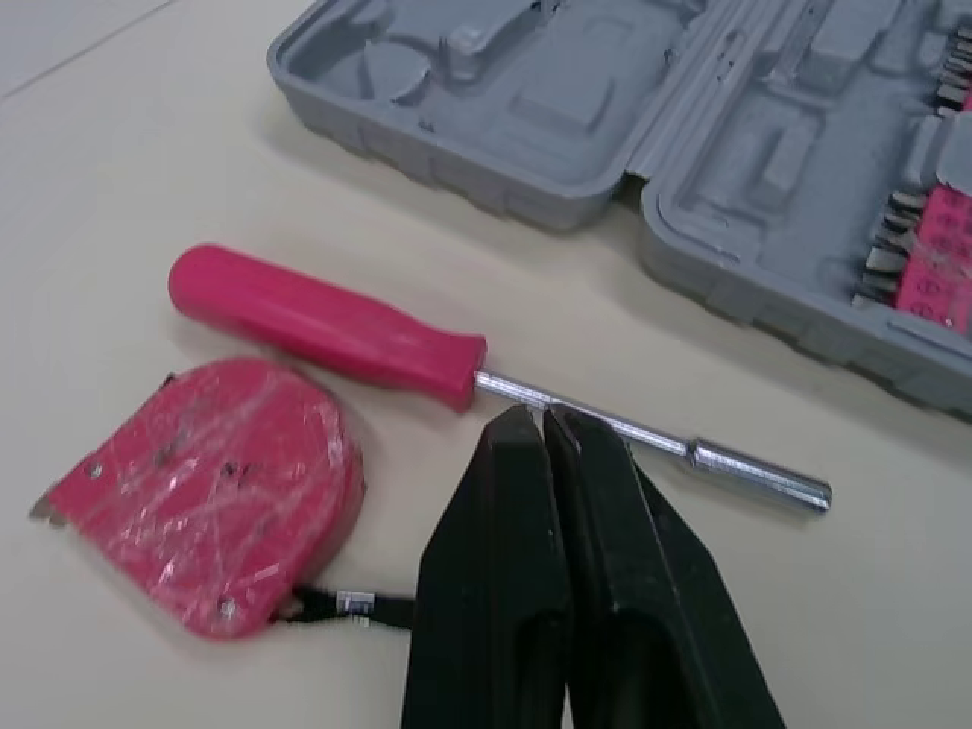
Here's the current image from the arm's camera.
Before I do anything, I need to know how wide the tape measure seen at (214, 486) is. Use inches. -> 2.2 in.
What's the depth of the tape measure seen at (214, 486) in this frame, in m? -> 0.129 m.
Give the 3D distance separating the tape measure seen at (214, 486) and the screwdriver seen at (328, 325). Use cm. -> 4.5 cm.
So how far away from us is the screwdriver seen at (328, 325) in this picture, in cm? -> 14.6 cm.
